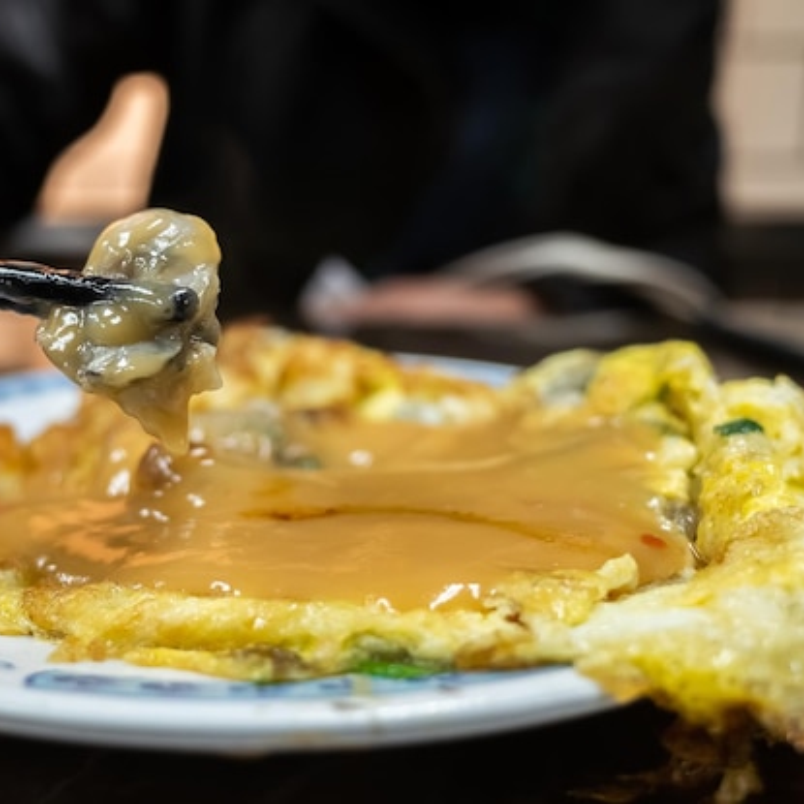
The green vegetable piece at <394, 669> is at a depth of 30.1 cm.
